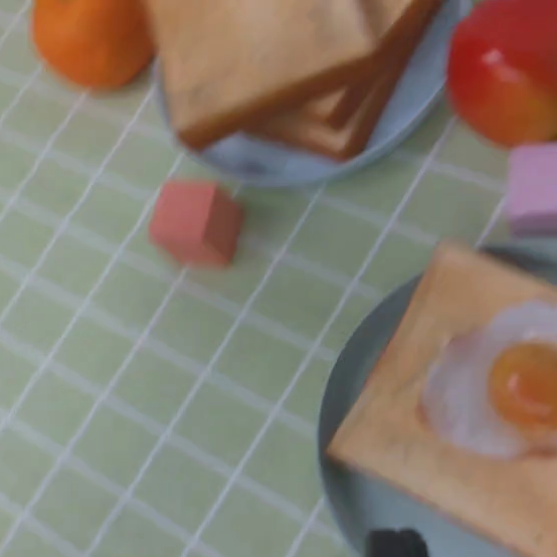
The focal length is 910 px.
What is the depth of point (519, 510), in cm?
38.2
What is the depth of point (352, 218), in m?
0.487
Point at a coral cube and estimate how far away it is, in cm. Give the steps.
Pixel: (196, 222)
Edges: (152, 214), (238, 232)
Size in the image = sqrt((238 - 152)**2 + (232 - 214)**2) = 88 px
Physical size ~ 4.7 cm
Distance from the camera = focal length * physical size / size in the image = 910 * 4.7 / 88 = 48.6 cm
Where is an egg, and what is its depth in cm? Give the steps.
Pixel: (526, 378)
Edges: (513, 307), (531, 453)
Size in the image = sqrt((531 - 513)**2 + (453 - 307)**2) = 147 px
Physical size ~ 6.6 cm
Distance from the camera = focal length * physical size / size in the image = 910 * 6.6 / 147 = 40.9 cm
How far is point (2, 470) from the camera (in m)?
0.515
